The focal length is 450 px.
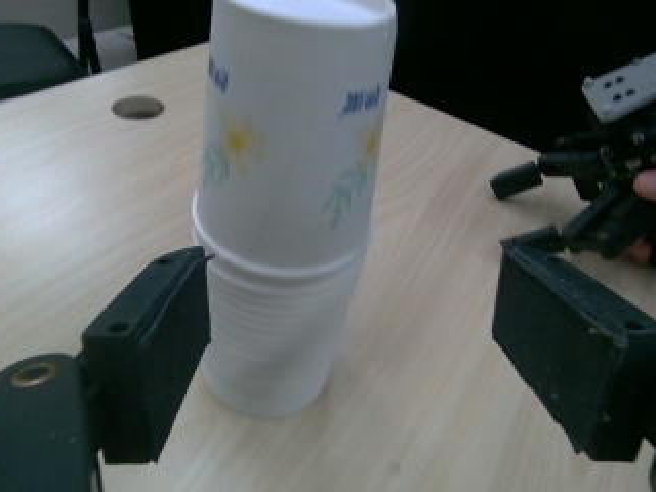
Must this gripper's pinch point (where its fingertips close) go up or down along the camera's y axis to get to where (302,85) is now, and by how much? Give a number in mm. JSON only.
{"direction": "up", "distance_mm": 51}

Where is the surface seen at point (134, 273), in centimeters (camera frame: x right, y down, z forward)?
(-12.5, 1.8, 28.1)

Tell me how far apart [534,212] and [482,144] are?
0.112 meters

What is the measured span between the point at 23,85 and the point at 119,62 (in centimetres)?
88.1

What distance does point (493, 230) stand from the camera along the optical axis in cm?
37.8

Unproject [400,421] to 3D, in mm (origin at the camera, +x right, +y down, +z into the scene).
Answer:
(39, 94, 241)

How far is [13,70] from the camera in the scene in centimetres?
90.1

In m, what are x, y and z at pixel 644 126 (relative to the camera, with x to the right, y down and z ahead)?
(0.206, -0.078, 0.295)

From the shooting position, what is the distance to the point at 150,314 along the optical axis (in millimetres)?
73

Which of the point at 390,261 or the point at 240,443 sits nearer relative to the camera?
the point at 240,443

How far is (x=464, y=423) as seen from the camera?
246mm

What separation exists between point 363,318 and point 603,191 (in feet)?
0.644

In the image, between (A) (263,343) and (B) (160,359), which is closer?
(B) (160,359)

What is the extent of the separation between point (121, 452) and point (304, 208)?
0.088m

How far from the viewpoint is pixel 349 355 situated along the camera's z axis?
265 mm

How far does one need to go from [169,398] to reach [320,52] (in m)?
0.091

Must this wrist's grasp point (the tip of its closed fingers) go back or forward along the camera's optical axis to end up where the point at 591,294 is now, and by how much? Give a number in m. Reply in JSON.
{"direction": "back", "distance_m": 0.035}

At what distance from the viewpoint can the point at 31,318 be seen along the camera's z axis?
0.803 ft

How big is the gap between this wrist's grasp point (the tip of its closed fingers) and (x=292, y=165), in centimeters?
3.9

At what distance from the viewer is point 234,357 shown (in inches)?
7.65

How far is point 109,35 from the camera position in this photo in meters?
1.595

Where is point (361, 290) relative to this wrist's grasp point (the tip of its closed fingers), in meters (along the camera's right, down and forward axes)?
(0.018, 0.023, 0.192)

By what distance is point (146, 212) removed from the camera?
323mm

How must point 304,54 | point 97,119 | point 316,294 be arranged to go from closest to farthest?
point 304,54
point 316,294
point 97,119

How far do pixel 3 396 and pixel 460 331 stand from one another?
0.271 meters

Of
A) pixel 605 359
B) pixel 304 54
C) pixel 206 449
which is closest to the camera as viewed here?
pixel 605 359

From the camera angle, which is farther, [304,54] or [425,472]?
[425,472]
